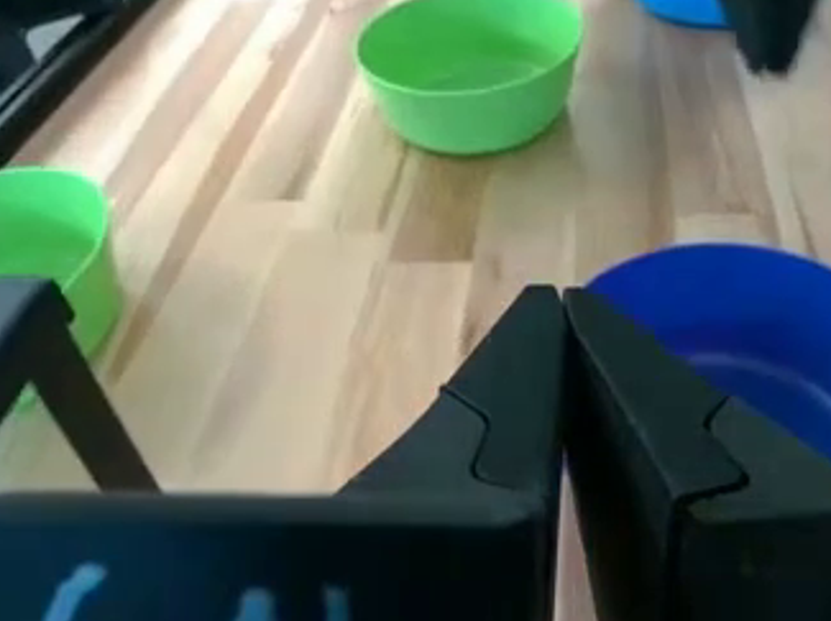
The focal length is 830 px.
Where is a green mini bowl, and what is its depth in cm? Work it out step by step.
Location: (466, 54)
Edge pixels: (361, 70), (574, 70)
Span in the image = 574 − 361 = 213 px
Real span ≈ 11.9 cm
Depth = focal length × real span ÷ span in the image = 830 × 11.9 ÷ 213 = 46.4 cm
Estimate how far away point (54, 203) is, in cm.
38.1
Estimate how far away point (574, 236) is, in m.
0.381
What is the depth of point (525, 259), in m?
0.372
